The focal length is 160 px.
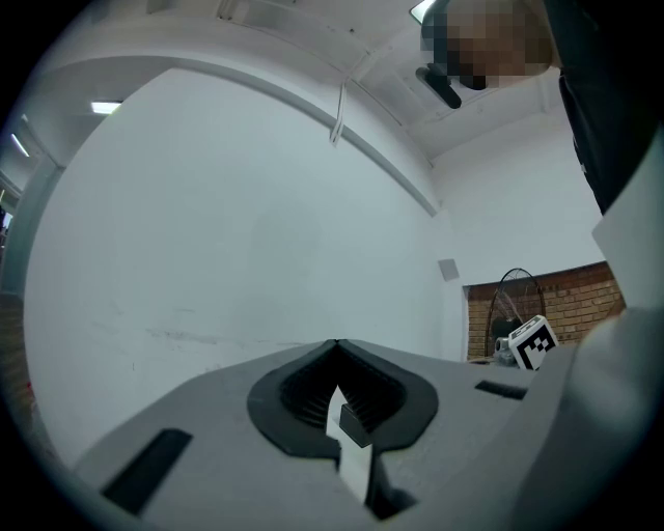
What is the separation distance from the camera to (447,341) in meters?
1.102

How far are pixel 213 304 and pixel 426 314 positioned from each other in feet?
3.912

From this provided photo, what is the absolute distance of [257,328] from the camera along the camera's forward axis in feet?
1.300

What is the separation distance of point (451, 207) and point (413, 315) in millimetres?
1300

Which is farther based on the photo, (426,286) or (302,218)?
(426,286)

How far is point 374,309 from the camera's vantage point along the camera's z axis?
671mm

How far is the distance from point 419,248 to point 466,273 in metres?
0.600

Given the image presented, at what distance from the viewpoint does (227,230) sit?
1.289 ft

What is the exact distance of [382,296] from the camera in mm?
719

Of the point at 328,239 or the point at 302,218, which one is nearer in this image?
the point at 302,218

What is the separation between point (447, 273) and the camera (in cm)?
124.2

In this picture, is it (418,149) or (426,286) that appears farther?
(418,149)

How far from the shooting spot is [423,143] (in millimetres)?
1529

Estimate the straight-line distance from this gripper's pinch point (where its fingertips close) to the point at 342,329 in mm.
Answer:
487

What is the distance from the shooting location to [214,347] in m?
0.320

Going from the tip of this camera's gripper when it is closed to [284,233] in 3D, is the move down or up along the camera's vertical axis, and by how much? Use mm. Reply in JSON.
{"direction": "up", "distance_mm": 152}

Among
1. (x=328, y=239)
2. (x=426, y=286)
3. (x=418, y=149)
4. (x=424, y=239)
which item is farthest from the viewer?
(x=418, y=149)

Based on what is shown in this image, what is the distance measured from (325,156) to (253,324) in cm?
76.2

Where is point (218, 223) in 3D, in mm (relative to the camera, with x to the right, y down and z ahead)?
(-321, -115, 379)

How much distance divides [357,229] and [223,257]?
1.762ft

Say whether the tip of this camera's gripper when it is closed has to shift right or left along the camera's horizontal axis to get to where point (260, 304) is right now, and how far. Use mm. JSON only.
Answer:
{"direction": "left", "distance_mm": 210}

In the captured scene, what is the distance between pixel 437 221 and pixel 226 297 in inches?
68.85

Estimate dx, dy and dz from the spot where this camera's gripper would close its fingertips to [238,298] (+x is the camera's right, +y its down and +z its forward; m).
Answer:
(-0.263, 0.040, 0.273)

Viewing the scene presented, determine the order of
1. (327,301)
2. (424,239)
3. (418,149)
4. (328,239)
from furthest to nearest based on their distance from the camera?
(418,149) → (424,239) → (328,239) → (327,301)

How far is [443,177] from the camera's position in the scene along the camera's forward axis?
1.505 m

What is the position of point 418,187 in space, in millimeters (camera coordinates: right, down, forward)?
(735, -654, 1155)

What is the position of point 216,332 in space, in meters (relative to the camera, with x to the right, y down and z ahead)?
(-0.300, 0.178, 0.333)
